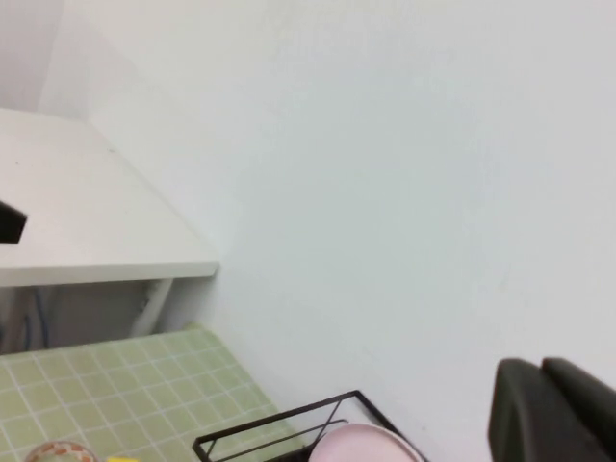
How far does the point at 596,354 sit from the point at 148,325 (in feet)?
2.622

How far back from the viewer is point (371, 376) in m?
0.856

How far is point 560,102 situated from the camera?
66.2cm

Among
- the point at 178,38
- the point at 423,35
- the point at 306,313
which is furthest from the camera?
the point at 178,38

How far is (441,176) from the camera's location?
0.767 meters

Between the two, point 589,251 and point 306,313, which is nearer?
point 589,251

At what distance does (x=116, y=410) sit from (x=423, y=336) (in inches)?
16.45

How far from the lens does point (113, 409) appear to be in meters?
0.767

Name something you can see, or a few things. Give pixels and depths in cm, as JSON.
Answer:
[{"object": "white shelf", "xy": [87, 212], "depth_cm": 104.7}]

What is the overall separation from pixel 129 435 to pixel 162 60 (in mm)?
774

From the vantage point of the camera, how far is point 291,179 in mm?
960

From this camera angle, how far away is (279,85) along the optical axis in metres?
0.973

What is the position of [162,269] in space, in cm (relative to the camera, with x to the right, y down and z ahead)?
(-25.0, 4.6, 101.6)

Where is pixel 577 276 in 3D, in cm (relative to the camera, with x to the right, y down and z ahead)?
(30.2, 3.7, 65.4)

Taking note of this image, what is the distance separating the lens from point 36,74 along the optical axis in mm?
1524

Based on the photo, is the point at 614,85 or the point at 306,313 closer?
the point at 614,85

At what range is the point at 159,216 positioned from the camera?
1149mm

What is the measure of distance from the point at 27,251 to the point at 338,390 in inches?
20.02
